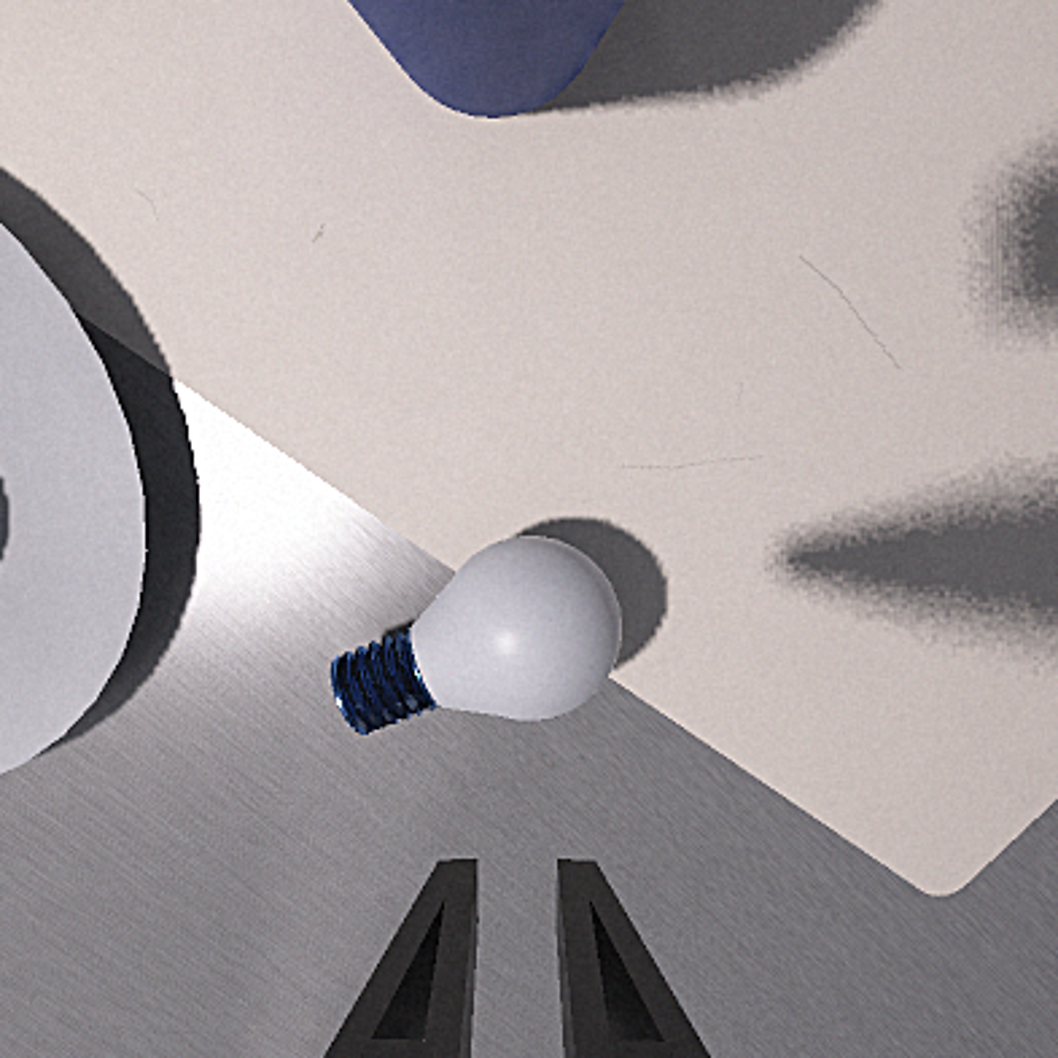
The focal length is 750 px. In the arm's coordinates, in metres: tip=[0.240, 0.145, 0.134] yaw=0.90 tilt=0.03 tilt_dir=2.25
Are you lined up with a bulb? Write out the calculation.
Bulb: at (494, 642)
Where the gripper would land: (514, 619)
Gap right in the image ≈ -0.006 m
Gap up in the image ≈ -0.006 m
Image right, in the arm's axes = (cos(yaw), sin(yaw)) = (cos(0.90), sin(0.90)) = (0.622, 0.783)
Image up, in the arm's axes = (-sin(yaw), cos(yaw)) = (-0.783, 0.622)
Move = gap right × image right + gap up × image up = -0.006 × (0.622, 0.783) + (-0.006) × (-0.783, 0.622) = (0.001, -0.008) m
New position = tip + move = (0.240, 0.145) + (0.001, -0.008) = (0.241, 0.137) m
Length of the move = √(0.001² + (-0.008)²) = 0.008 m
Lined up (within 0.02 m)? 0.008 < 0.02, so yes
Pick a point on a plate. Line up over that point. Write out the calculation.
Plate: at (28, 424)
Where the gripper would land: (514, 619)
Gap right in the image ≈ -0.142 m
Gap up in the image ≈ 0.047 m
Image right, in the arm's axes = (cos(yaw), sin(yaw)) = (cos(0.90), sin(0.90)) = (0.622, 0.783)
Image up, in the arm's axes = (-sin(yaw), cos(yaw)) = (-0.783, 0.622)
Move = gap right × image right + gap up × image up = -0.142 × (0.622, 0.783) + 0.047 × (-0.783, 0.622) = (-0.125, -0.082) m
New position = tip + move = (0.240, 0.145) + (-0.125, -0.082) = (0.115, 0.063) m
Length of the move = √((-0.125)² + (-0.082)²) = 0.149 m
Lined up to begin with (within 0.02 m)? 0.149 ≥ 0.02, so no
